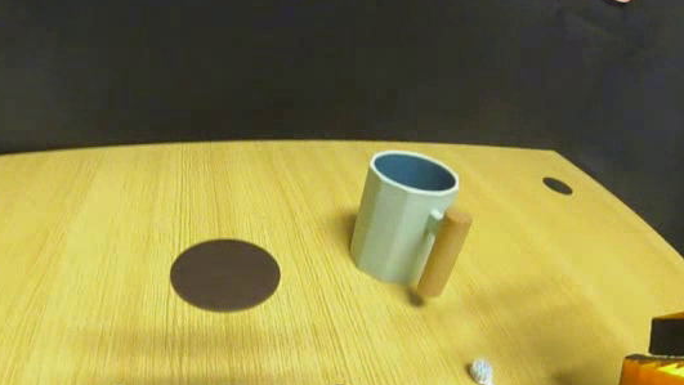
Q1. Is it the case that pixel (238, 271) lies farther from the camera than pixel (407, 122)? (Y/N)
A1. N.

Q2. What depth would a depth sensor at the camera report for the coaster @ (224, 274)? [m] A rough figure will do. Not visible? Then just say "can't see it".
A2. 0.31

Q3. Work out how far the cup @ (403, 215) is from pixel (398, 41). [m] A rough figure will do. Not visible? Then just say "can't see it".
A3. 0.35

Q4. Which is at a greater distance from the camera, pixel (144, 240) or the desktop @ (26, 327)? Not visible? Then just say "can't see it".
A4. pixel (144, 240)

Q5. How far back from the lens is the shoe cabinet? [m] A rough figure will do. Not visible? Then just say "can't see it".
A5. can't see it

